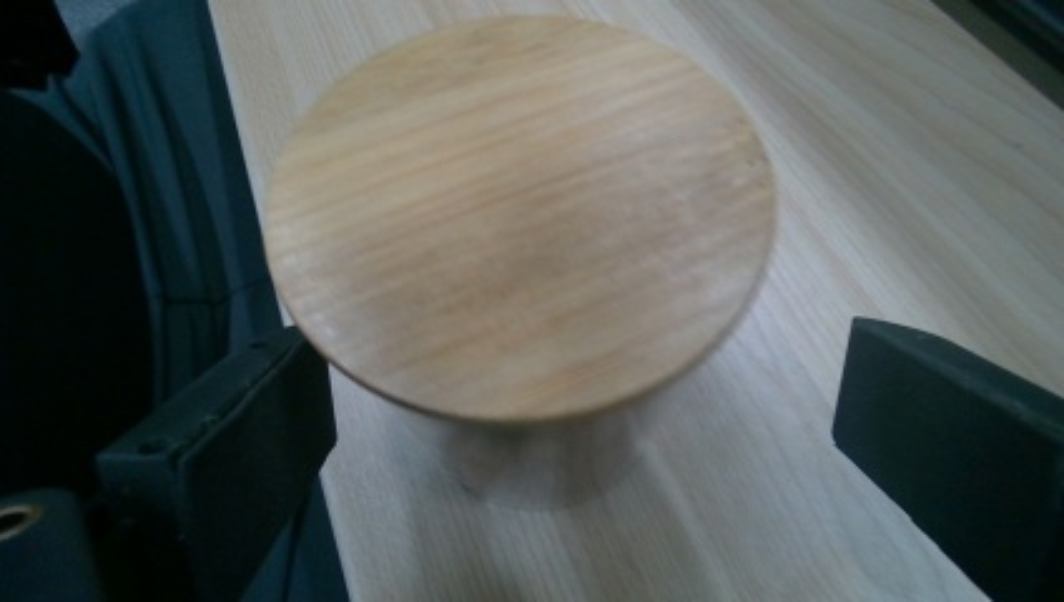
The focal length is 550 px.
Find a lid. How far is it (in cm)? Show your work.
Position in the image: (523, 214)
Endpoints: (264, 218), (774, 218)
Size in the image = 774 − 264 = 510 px
Actual size ≈ 6.6 cm
Depth = focal length × actual size ÷ size in the image = 550 × 6.6 ÷ 510 = 7.1 cm
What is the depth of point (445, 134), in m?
0.08
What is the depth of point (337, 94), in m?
0.08
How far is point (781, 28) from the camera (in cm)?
21.2
